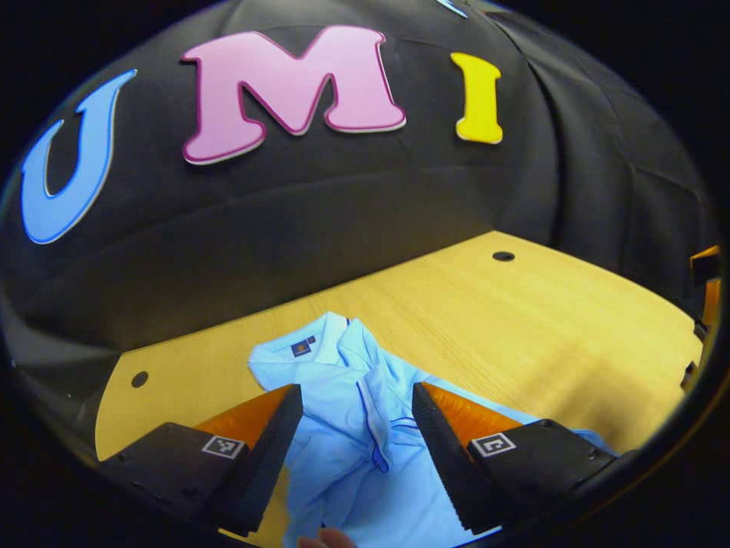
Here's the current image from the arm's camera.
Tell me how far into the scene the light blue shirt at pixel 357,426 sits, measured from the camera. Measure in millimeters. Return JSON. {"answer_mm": 188}
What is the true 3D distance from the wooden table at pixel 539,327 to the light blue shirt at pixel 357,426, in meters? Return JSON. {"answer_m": 0.285}
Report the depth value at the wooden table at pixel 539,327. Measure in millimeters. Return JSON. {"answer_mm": 278}
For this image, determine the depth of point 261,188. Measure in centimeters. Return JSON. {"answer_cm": 31.5}
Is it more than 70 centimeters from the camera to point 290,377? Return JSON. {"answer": false}
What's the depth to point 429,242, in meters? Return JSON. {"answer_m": 0.512}
